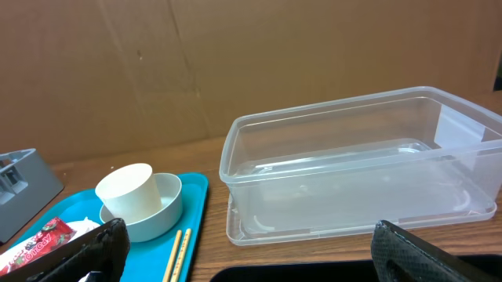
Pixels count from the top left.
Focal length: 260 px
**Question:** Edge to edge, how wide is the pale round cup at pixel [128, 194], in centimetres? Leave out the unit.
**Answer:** 6.8

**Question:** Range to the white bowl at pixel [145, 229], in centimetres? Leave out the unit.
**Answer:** 33.6

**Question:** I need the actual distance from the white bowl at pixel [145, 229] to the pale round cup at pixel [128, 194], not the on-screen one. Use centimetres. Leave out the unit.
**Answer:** 5.6

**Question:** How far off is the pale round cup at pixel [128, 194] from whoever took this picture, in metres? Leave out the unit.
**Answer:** 0.317

